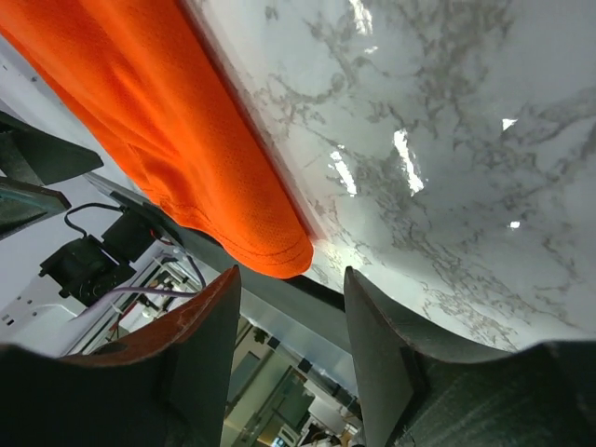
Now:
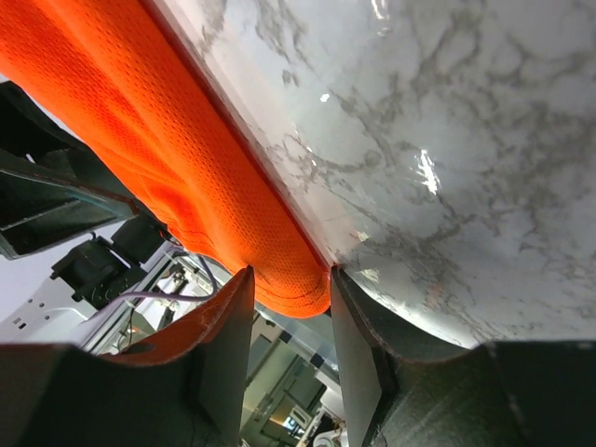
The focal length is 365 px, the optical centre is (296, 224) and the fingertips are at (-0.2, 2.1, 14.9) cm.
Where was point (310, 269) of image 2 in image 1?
[292, 225]
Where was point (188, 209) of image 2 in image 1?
[181, 182]
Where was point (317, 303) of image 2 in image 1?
[298, 259]
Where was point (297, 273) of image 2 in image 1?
[280, 226]
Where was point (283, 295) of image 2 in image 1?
[266, 253]
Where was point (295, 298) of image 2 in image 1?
[277, 254]
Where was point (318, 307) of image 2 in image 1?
[300, 265]
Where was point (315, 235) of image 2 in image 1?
[296, 188]
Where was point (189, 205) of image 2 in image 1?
[182, 177]
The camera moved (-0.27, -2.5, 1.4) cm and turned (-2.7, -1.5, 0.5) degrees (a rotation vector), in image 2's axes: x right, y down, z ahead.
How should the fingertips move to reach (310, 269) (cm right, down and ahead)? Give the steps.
In image 1: (292, 225)
Lens distortion: small
With the camera's turn undone = (292, 225) rotated by (2.7, 1.5, -0.5) degrees = (301, 208)
Disparity in y = 208 - 269 = -61 px
Pixels from centre = 208 - 224 = -16 px
Depth = (focal length * move down - pixels from centre * move ahead) / disparity = (365 * (-2.5) - (-16) * 1.4) / (-61) = (-912.5 - (-22.4)) / (-61) = -890.1 / (-61) = 14.6 cm
Right of the camera = (x - centre x) * depth / focal length = (310 - 296) * 14.6 / 365 = 0.6 cm
Down from the camera = (y - centre y) * depth / focal length = (269 - 224) * 14.6 / 365 = 1.8 cm
From the fingertips = (right, down, depth) - fingertips = (0.6, 1.8, 14.6) - (-0.2, 2.1, 14.9) = (0.8, -0.3, -0.3) cm
If I closed now, would that point be between the fingertips? yes
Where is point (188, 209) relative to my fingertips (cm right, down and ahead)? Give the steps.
In image 1: (181, 182)
Lens distortion: small
With the camera's turn undone = (181, 182) rotated by (2.7, 1.5, -0.5) degrees = (190, 166)
Disparity in y = 166 - 209 = -43 px
Pixels from centre = 166 - 224 = -58 px
Depth = (focal length * move down - pixels from centre * move ahead) / disparity = (365 * (-2.5) - (-58) * 1.4) / (-43) = (-912.5 - (-81.2)) / (-43) = -831.3 / (-43) = 19.3 cm
Right of the camera = (x - centre x) * depth / focal length = (188 - 296) * 19.3 / 365 = -5.7 cm
Down from the camera = (y - centre y) * depth / focal length = (209 - 224) * 19.3 / 365 = -0.8 cm
From the fingertips = (right, down, depth) - fingertips = (-5.7, -0.8, 19.3) - (-0.2, 2.1, 14.9) = (-5.5, -2.9, 4.4) cm
If I closed now, would that point be between the fingertips? no
